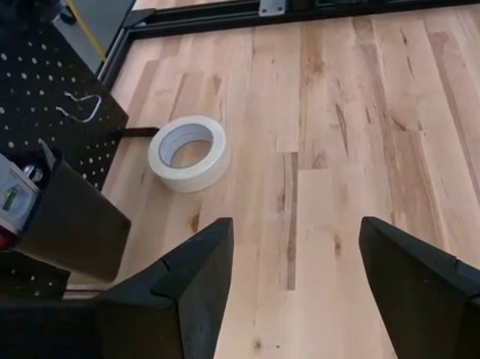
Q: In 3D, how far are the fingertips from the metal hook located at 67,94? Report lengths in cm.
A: 42.9 centimeters
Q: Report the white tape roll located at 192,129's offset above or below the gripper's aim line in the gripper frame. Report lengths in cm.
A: down by 4.5 centimeters
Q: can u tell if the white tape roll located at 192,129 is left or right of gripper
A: left
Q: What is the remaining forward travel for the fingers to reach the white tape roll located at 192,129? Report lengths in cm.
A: 40.1 centimeters
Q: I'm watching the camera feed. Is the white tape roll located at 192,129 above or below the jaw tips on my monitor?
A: above
